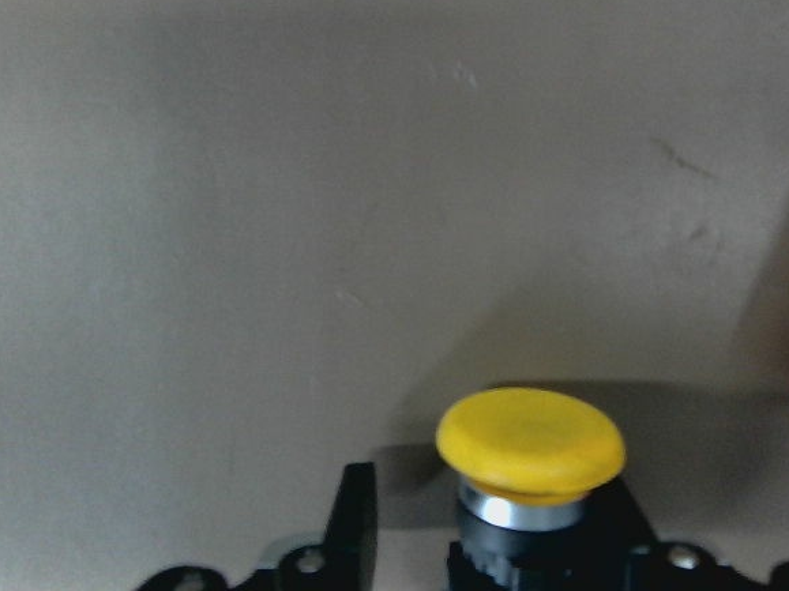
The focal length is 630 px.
1. What is the distance between the camera and the yellow cap at pixel 533,447? Reply in plain English.
The yellow cap at pixel 533,447 sits about 12.5 cm away.
2. How long would the yellow cap at pixel 533,447 be if I held it up to a ruler? Reply in plain English.
Roughly 3.9 cm at its longest.
